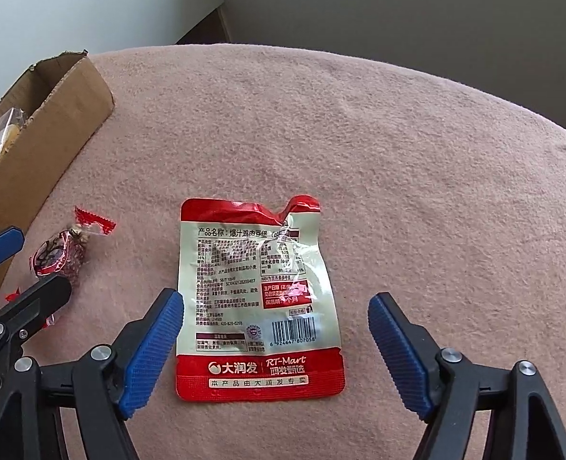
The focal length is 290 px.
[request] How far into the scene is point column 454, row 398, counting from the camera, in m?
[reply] about 0.057 m
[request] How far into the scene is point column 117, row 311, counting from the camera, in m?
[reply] about 0.142 m
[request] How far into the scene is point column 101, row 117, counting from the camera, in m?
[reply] about 0.213 m
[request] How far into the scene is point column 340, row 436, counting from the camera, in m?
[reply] about 0.105 m
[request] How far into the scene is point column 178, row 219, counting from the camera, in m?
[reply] about 0.163 m
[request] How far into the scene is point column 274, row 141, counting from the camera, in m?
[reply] about 0.176 m
